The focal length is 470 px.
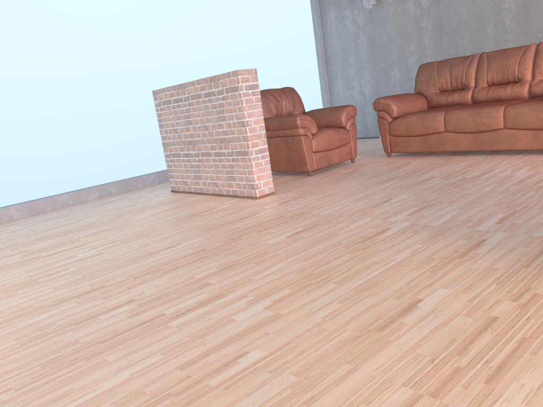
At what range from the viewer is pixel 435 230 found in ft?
8.04

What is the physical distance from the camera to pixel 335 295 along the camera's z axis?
185 centimetres

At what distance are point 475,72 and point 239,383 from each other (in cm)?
467

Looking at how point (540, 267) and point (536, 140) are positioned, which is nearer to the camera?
point (540, 267)

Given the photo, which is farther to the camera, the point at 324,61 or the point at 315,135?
the point at 324,61

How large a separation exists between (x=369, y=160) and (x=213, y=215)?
2234mm

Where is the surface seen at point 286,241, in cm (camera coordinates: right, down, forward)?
(8, 21, 265)

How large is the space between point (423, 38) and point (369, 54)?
2.97ft

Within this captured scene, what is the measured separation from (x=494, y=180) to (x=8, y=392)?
3165 millimetres

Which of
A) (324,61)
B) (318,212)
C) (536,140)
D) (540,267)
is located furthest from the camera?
(324,61)

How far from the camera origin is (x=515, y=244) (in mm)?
2104

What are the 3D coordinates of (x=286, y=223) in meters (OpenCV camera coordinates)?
(0.09, 0.13, 3.03)

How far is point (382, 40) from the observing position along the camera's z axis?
22.3 ft

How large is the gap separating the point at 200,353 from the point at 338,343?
45cm

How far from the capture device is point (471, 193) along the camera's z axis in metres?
3.10

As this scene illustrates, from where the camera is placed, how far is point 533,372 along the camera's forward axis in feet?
3.97

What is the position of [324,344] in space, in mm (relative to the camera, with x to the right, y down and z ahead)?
(168, 449, 1493)

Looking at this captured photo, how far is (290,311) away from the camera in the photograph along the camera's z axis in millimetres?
1765

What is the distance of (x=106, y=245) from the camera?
314 centimetres

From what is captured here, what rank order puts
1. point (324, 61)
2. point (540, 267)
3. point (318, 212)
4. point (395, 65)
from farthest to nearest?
point (324, 61)
point (395, 65)
point (318, 212)
point (540, 267)

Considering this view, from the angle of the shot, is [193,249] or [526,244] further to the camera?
[193,249]

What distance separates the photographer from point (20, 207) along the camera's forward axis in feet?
15.6

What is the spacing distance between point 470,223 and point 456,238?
25 cm
